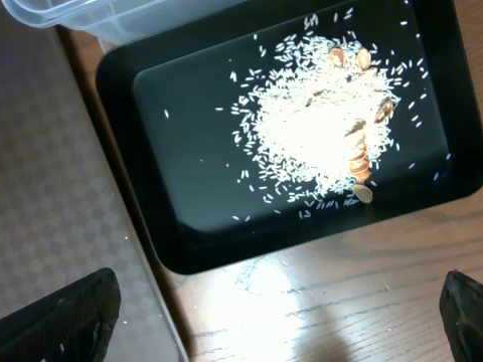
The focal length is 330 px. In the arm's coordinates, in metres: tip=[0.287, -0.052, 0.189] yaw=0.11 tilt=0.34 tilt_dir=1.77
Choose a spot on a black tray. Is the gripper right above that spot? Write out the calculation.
Black tray: pixel (129, 80)
Where the gripper would land: (284, 198)
Offset right in the image ≈ -0.136 m
Offset up in the image ≈ 0.103 m
Image right, in the arm's axes = (cos(yaw), sin(yaw)) = (cos(0.11), sin(0.11)) = (0.994, 0.110)
Image up, in the arm's axes = (-sin(yaw), cos(yaw)) = (-0.110, 0.994)
Move = offset right · image right + offset up · image up = -0.136 · (0.994, 0.110) + 0.103 · (-0.110, 0.994) = (-0.147, 0.087) m
Goal = tip + move = (0.287, -0.052) + (-0.147, 0.087) = (0.140, 0.035) m
Length of the move = √((-0.147)² + 0.087²) = 0.171 m
Lined up (within 0.02 m)? 0.171 ≥ 0.02, so no
